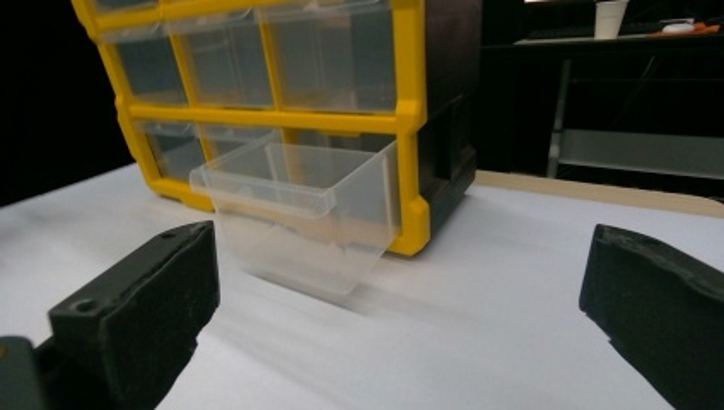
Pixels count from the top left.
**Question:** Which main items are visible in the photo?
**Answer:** A storage cabinet with clear drawers, gripper fingers, a white tabletop and a cup

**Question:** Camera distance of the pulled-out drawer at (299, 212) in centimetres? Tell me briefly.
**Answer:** I'd estimate 21.1 cm.

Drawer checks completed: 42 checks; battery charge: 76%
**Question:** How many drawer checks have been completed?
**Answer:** 42 checks

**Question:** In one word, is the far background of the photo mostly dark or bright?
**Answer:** Dark

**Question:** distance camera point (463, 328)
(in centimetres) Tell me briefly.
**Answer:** It's 23.8 cm away.

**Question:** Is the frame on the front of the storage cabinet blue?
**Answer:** No, it is yellow.

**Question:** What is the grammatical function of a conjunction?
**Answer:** A conjunction connects words, phrases or clauses.

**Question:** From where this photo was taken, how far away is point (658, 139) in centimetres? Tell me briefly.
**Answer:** It's roughly 138.7 cm from the lens.

